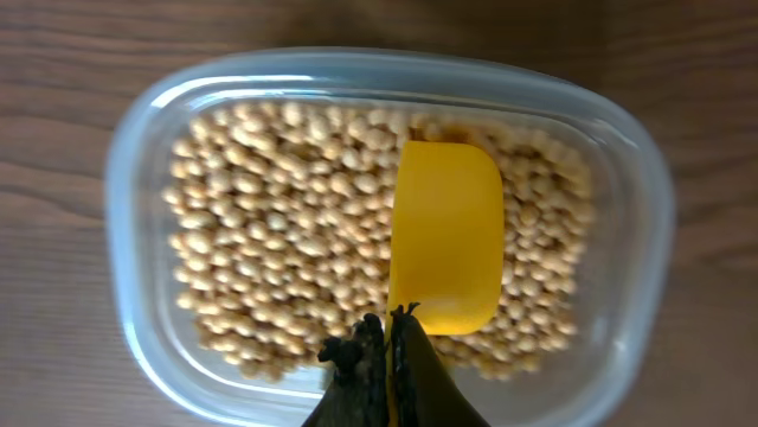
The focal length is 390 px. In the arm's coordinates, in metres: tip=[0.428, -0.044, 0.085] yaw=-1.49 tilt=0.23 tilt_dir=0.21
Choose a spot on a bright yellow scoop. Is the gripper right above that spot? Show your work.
Bright yellow scoop: at (445, 265)
Going straight down, the gripper lands at: (379, 289)
Gap right in the picture ~ 0.020 m
Gap up in the picture ~ 0.015 m
Picture right, in the arm's axes = (cos(yaw), sin(yaw)) = (cos(-1.49), sin(-1.49)) = (0.081, -0.997)
Picture up, in the arm's axes = (-sin(yaw), cos(yaw)) = (0.997, 0.081)
Move = gap right * picture right + gap up * picture up = 0.020 * (0.081, -0.997) + 0.015 * (0.997, 0.081) = (0.017, -0.019) m
New position = tip + move = (0.428, -0.044) + (0.017, -0.019) = (0.445, -0.063) m
Distance to move = sqrt(0.017**2 + (-0.019)**2) = 0.025 m
Lined up (within 0.02 m)? 0.025 >= 0.02, so no
